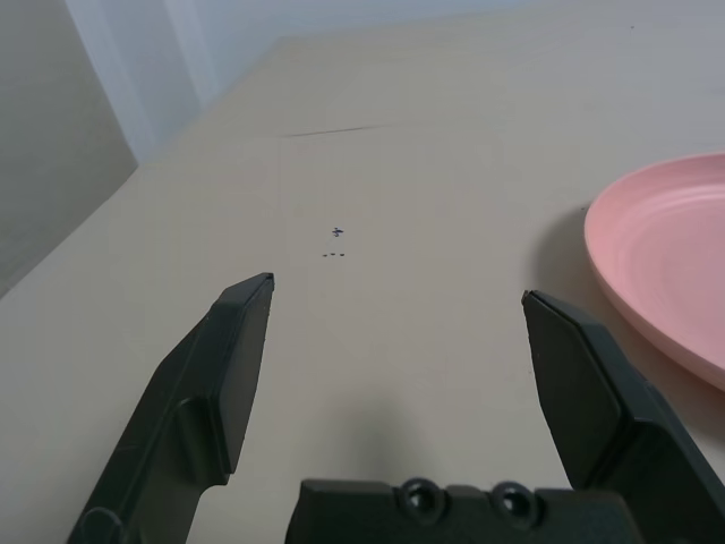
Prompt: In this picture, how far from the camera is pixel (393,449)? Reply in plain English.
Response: The depth of pixel (393,449) is 19.1 cm.

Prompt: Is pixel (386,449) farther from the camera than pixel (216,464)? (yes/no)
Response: Yes.

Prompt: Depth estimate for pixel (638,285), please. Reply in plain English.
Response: The camera is separated from pixel (638,285) by 22.2 cm.

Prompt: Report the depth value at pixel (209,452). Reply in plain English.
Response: Relative to the camera, pixel (209,452) sits at a depth of 8.5 cm.

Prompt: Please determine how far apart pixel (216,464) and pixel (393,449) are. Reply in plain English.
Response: Between pixel (216,464) and pixel (393,449), the distance is 11.8 cm.

